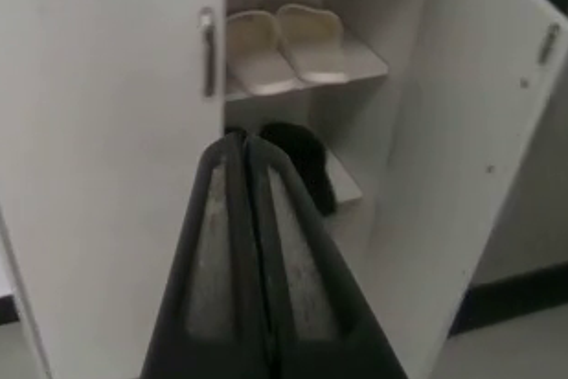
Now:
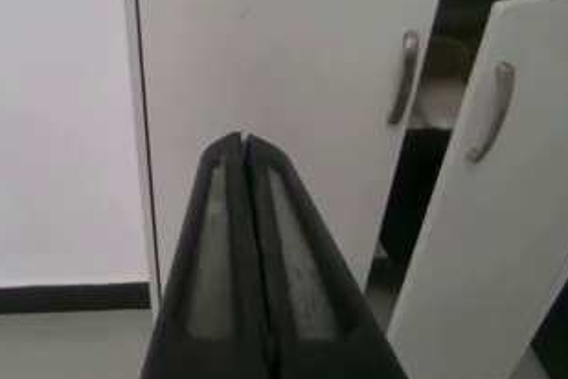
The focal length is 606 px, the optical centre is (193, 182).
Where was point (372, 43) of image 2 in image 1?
[172, 23]
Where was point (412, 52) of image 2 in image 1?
[210, 27]
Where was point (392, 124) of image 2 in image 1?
[207, 96]
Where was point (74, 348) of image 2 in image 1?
out of view
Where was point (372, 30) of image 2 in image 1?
[169, 11]
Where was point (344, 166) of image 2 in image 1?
[173, 143]
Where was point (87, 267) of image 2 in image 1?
out of view
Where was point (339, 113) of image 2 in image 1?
[156, 93]
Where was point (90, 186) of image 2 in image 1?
out of view
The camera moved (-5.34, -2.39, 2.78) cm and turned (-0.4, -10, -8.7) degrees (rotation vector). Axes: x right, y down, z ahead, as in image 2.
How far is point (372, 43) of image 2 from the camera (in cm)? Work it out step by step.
Match in image 1: (172, 23)
Lens distortion: small
Without the rotation = (172, 23) rotated by (0.4, 10, 8.7) degrees = (303, 23)
Disparity in x = 303 - 372 = -69 px
Pixels from centre = 303 - 193 = 110 px
Depth = (focal length * move right - pixels from centre * move ahead) / disparity = (606 * (-5.34) - 110 * 2.78) / (-69) = (-3236.04 - 305.8) / (-69) = -3541.84 / (-69) = 51.3 cm
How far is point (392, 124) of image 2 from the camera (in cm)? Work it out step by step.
Match in image 1: (207, 96)
Lens distortion: small
Without the rotation = (207, 96) rotated by (0.4, 10, 8.7) degrees = (328, 101)
Disparity in x = 328 - 392 = -64 px
Pixels from centre = 328 - 193 = 135 px
Depth = (focal length * move right - pixels from centre * move ahead) / disparity = (606 * (-5.34) - 135 * 2.78) / (-64) = (-3236.04 - 375.3) / (-64) = -3611.34 / (-64) = 56.4 cm
